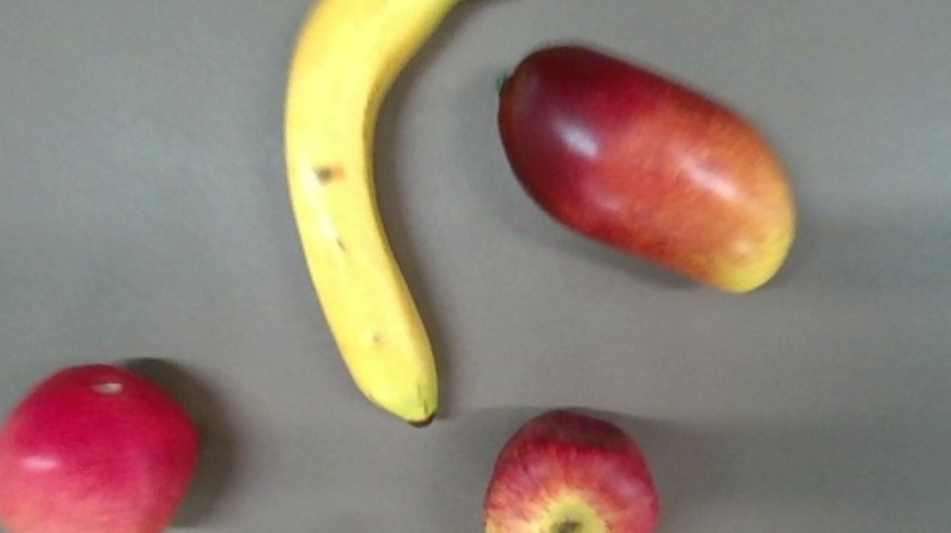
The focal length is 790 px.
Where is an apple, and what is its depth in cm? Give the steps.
Location: (570, 503)
Endpoints: (489, 481), (655, 532)
Apparent span = sqrt((655 - 489)^2 + (532 - 481)^2) = 174 px
Physical span ≈ 6.5 cm
Distance from the camera = focal length * physical span / apparent span = 790 * 6.5 / 174 = 29.5 cm
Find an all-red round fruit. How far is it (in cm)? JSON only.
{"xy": [89, 461], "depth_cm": 29.4}
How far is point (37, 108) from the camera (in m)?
0.332
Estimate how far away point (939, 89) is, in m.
0.307
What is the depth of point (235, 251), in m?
0.340
